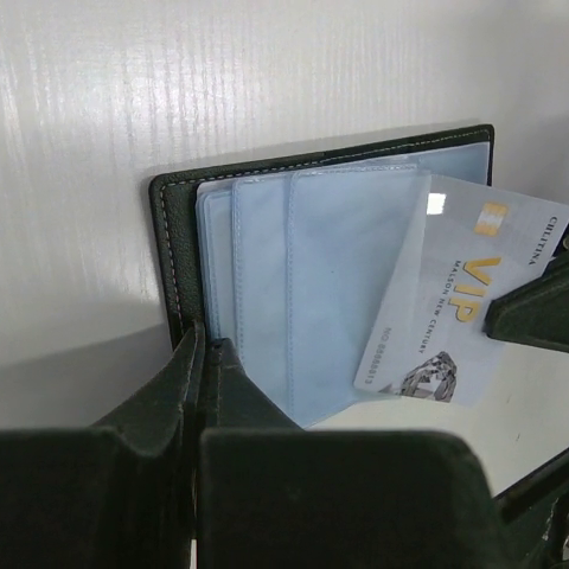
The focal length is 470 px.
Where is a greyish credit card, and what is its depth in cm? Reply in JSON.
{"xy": [490, 240], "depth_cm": 17.1}
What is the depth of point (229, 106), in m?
0.144
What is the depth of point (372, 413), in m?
0.211
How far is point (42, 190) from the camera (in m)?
0.123
